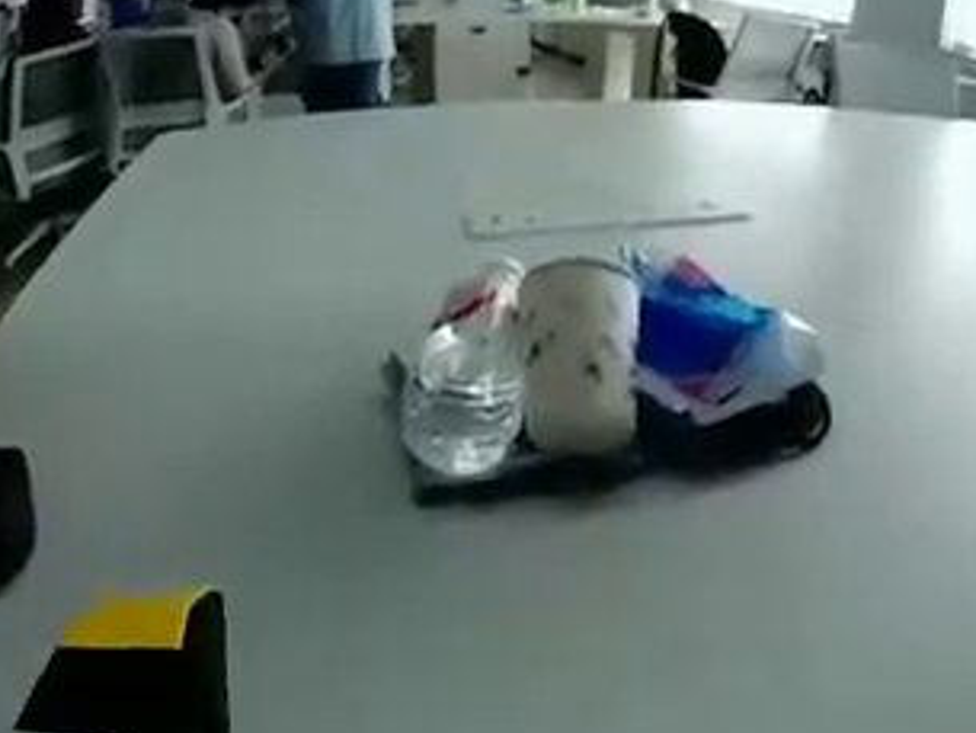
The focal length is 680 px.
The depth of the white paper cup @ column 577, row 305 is 330 mm.
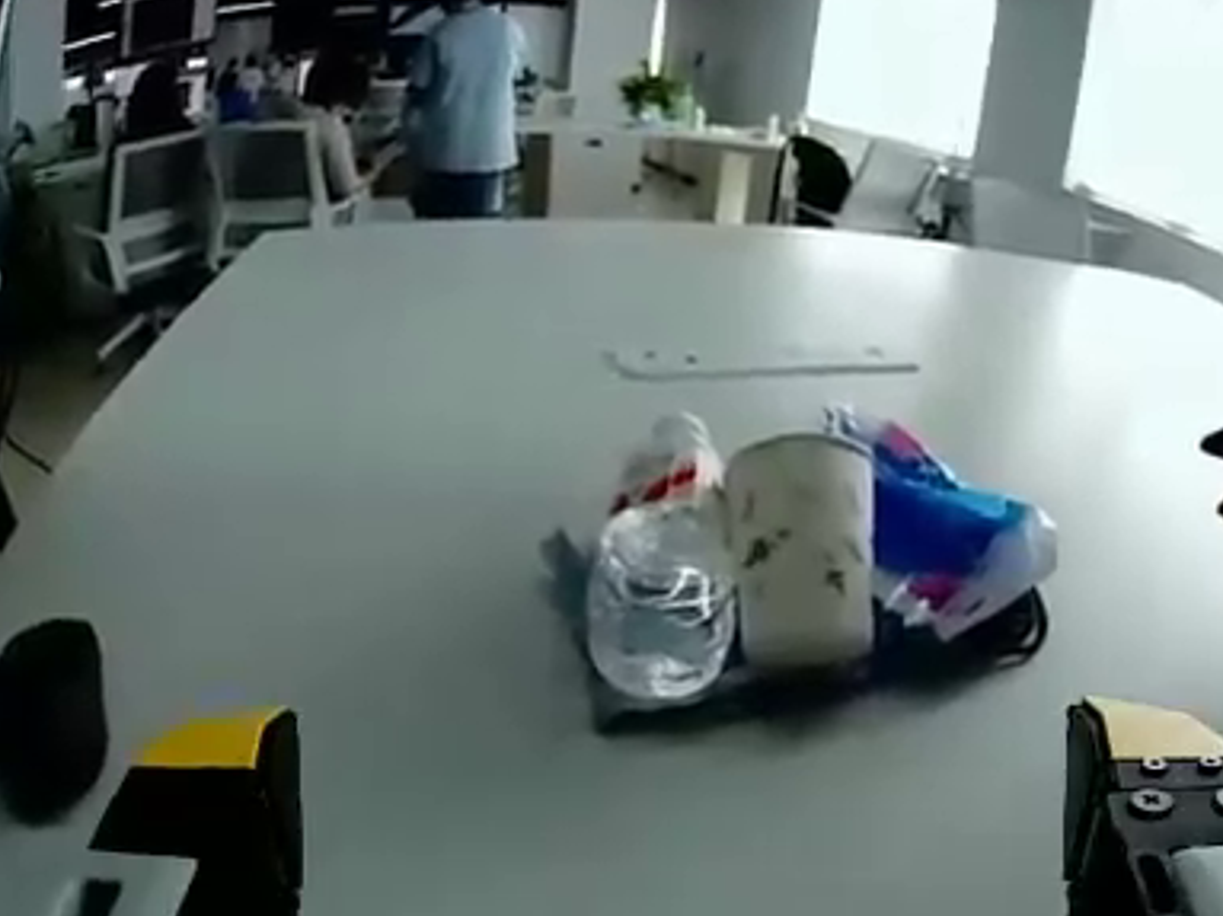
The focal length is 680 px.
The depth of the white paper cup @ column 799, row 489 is 262 mm.
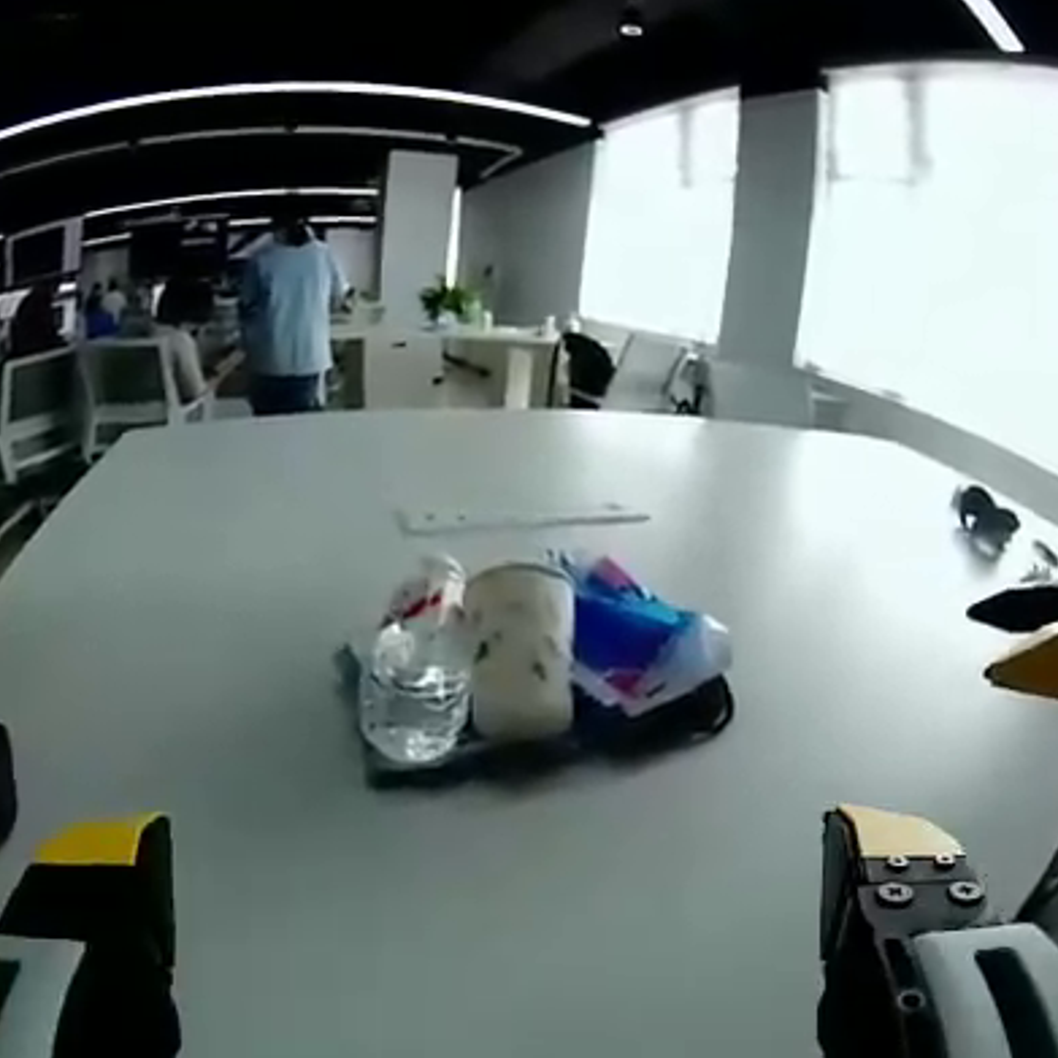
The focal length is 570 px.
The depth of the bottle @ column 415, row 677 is 307 mm.
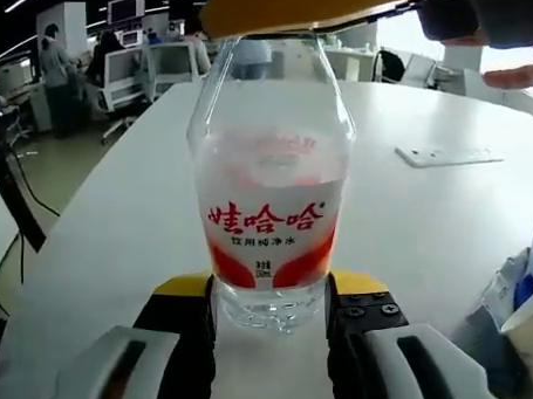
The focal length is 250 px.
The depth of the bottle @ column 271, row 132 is 66 mm.
